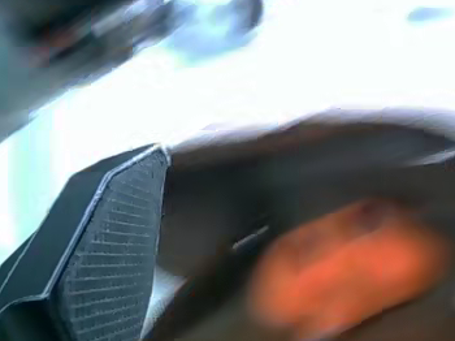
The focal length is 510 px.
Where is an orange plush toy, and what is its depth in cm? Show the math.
Location: (360, 259)
Edges: (321, 217), (369, 317)
Span in pixels = √((369 - 321)² + (317 - 217)²) = 111 px
Actual span ≈ 6.2 cm
Distance = focal length × actual span / span in pixels = 510 × 6.2 / 111 = 28.5 cm
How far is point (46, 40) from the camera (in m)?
0.177
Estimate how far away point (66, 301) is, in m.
0.062
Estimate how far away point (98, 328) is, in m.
0.069
